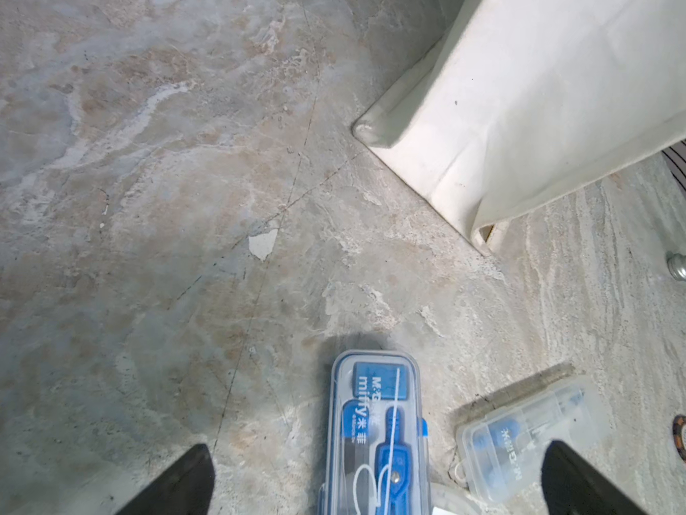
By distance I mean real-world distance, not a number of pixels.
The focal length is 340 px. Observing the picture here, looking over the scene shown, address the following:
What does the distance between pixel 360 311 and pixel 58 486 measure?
0.155 meters

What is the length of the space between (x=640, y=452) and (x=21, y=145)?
1.514 feet

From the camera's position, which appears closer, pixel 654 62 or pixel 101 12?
pixel 654 62

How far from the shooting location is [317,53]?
0.909 feet

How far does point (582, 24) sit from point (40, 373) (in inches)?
11.80

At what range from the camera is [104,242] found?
189 millimetres

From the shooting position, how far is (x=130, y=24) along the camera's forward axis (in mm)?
233

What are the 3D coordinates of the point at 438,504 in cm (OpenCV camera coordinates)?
(5.3, 12.5, 18.1)

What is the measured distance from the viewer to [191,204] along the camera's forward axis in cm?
20.9

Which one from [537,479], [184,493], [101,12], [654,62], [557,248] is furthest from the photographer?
[557,248]

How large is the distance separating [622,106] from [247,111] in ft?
0.732

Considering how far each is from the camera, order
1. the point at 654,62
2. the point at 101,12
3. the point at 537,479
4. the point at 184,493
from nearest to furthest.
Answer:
the point at 184,493
the point at 654,62
the point at 537,479
the point at 101,12

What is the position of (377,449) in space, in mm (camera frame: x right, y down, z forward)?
(18, 91, 173)

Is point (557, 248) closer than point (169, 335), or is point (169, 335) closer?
point (169, 335)

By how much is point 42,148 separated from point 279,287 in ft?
0.450

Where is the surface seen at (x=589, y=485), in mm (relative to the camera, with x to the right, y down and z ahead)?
(53, 46, 68)

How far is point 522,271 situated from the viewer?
27.6 centimetres

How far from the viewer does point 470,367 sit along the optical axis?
0.232 meters

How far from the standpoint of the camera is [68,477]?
15.7 centimetres

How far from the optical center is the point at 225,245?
0.681 feet

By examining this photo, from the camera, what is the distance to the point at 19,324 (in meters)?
0.169

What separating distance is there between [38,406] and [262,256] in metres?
0.114

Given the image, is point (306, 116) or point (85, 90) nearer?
point (85, 90)
